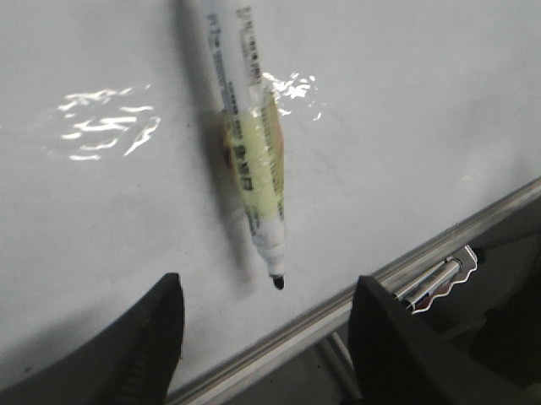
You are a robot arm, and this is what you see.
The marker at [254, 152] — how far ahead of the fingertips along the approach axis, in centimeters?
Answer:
It's 5.5 cm.
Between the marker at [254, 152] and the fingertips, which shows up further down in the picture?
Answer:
The fingertips are further down in the picture.
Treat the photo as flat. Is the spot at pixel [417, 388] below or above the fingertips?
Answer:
The spot at pixel [417, 388] appears below the fingertips in the photo.
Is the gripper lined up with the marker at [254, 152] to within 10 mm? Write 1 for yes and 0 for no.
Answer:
0
